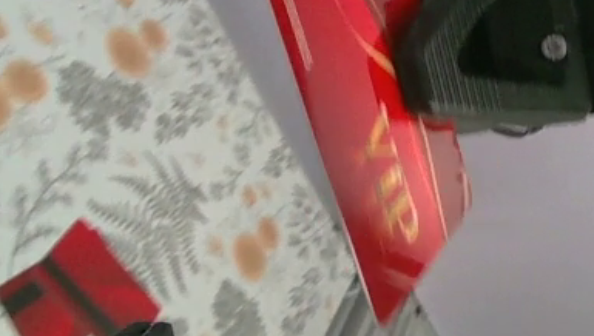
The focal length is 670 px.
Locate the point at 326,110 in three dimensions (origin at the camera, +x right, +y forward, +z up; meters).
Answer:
(0.006, 0.121, 0.011)

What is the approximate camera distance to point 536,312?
2.491 ft

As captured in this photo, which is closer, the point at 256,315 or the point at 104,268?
the point at 104,268

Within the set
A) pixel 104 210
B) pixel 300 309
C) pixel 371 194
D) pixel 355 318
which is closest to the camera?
pixel 371 194

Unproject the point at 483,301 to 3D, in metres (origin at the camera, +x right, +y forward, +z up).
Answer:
(0.222, 0.780, -0.158)

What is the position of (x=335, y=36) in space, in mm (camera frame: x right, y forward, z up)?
(7, 123, 24)

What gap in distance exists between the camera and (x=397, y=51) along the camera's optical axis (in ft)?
0.46

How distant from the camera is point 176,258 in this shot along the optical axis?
0.52m

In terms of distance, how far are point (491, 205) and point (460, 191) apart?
0.59m

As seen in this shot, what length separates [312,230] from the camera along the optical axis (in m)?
0.68

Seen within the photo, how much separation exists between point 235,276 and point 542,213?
1.139 ft

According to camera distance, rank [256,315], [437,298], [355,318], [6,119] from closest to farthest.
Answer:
[6,119] < [256,315] < [355,318] < [437,298]

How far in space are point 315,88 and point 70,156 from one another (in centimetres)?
37.7

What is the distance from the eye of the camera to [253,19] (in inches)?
28.89

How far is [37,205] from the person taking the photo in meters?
0.43

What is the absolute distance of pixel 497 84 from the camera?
6.15 inches

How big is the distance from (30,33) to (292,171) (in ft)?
0.97

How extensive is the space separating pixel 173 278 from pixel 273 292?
11.9 centimetres

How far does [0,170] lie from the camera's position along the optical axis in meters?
0.42

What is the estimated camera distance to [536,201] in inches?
27.59

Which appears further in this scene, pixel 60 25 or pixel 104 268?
pixel 60 25

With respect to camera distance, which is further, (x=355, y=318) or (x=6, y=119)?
(x=355, y=318)

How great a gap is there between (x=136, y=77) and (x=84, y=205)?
12.8 centimetres
